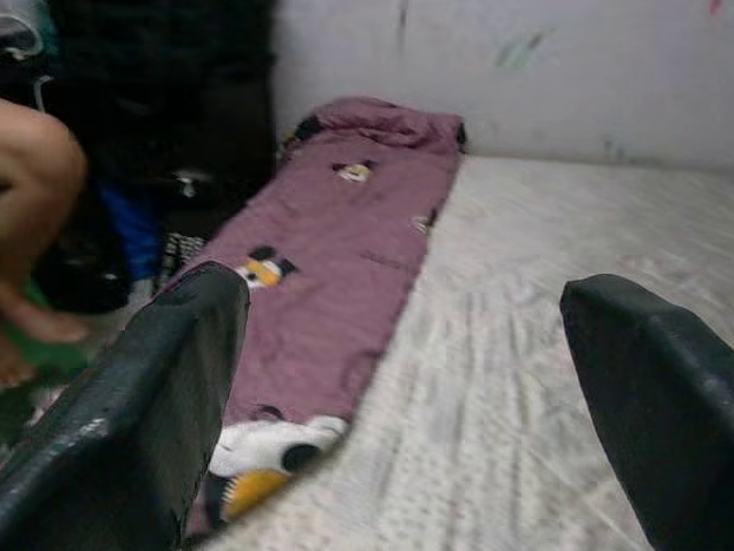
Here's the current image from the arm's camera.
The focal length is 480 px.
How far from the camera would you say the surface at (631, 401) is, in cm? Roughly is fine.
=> Approx. 8cm
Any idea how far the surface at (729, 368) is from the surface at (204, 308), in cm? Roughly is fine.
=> Approx. 7cm
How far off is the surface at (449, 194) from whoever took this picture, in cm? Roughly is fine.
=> Approx. 118cm
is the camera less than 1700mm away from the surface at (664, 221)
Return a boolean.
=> True
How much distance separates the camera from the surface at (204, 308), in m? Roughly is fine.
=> Approx. 0.08m
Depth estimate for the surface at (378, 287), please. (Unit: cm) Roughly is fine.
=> Approx. 83cm
